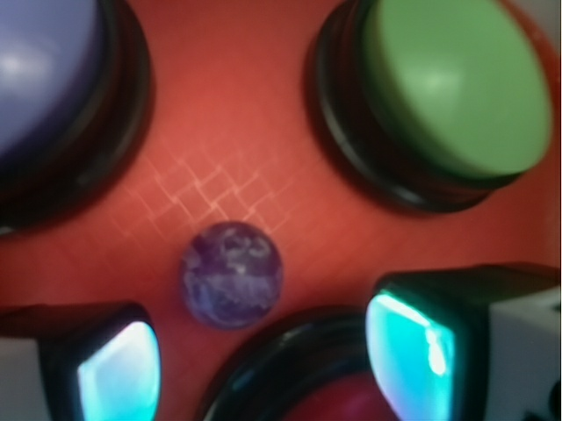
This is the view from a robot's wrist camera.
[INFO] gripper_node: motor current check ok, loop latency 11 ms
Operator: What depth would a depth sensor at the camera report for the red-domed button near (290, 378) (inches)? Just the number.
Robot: 3
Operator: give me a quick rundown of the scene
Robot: Looking down at a red surface with a mottled purple ball near the middle. There's a lavender dome on a black base at top left, a green one at top right, and a black ring with red inside at the bottom. Two gripper fingertips with a cyan glow come in from the lower corners.
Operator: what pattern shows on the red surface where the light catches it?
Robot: A crisscross, woven-looking texture
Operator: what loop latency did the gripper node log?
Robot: It logged a loop latency of 11 ms.
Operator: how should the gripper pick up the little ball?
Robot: Pinch it gently so it doesn't roll
